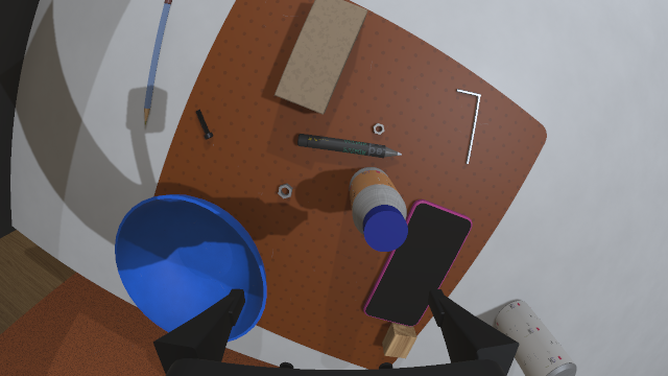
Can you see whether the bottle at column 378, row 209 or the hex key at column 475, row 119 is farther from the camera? hex key
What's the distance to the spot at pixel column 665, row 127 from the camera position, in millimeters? 295
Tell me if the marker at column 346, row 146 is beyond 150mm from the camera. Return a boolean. true
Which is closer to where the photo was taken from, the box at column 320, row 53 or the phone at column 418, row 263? box
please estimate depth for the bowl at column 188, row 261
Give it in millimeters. 345
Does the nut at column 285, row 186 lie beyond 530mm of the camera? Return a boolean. false
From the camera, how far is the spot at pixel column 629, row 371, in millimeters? 430
